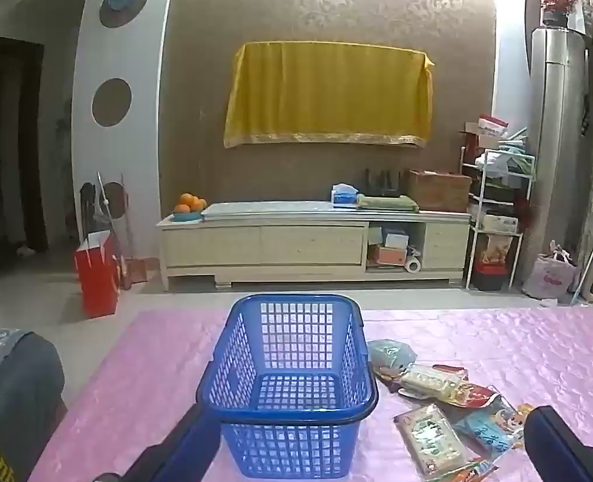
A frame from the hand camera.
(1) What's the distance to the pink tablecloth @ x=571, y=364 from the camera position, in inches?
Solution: 19.6 in
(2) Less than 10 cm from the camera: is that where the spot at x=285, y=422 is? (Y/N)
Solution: N
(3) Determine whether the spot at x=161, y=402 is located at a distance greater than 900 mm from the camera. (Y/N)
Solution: N
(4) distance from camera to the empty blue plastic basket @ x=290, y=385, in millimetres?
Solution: 517 mm
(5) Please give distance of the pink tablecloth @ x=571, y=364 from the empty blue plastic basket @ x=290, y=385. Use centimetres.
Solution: 52.0 cm
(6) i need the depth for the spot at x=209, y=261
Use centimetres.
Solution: 188.2 cm
